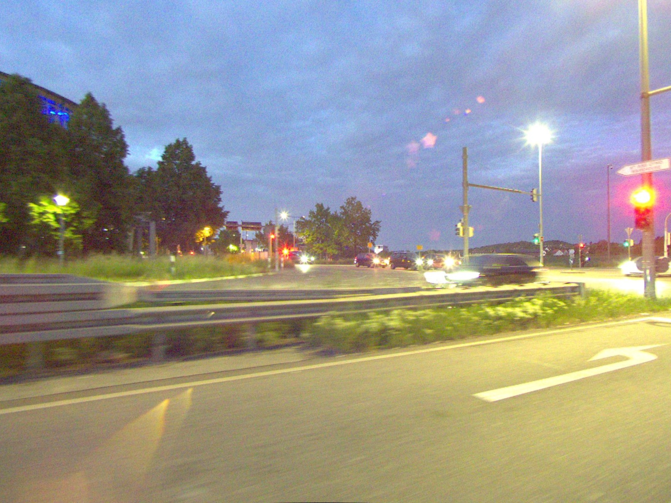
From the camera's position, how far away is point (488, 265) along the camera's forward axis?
16.3 metres

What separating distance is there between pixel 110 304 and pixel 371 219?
230ft

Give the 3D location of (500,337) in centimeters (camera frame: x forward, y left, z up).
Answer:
(759, -300, -150)

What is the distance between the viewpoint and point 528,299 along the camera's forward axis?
975 cm

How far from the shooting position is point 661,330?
28.0 ft

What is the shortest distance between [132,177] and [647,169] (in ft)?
92.2

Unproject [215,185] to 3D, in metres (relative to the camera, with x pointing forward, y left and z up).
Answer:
(47.07, 13.79, 7.29)

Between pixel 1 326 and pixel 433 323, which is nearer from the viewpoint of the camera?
pixel 1 326

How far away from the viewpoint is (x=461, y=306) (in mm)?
9168

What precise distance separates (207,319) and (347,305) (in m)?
2.18

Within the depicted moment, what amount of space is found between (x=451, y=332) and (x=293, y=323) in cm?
284

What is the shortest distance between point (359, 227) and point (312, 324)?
2523 inches

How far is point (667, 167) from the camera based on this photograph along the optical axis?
41.0ft

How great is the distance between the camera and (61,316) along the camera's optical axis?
461 centimetres

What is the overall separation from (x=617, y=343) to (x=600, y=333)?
3.38 feet

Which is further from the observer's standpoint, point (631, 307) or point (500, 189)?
point (500, 189)

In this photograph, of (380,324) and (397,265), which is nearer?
(380,324)

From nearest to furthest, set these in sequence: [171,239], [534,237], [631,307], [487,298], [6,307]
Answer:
[6,307], [487,298], [631,307], [534,237], [171,239]

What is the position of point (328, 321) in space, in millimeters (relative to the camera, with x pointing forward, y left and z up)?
(6541, 104, -1070)

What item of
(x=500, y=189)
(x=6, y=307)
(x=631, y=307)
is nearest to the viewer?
(x=6, y=307)

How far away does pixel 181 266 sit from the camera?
18.3m

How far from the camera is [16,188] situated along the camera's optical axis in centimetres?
2160

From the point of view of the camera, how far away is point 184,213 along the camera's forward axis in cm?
4278
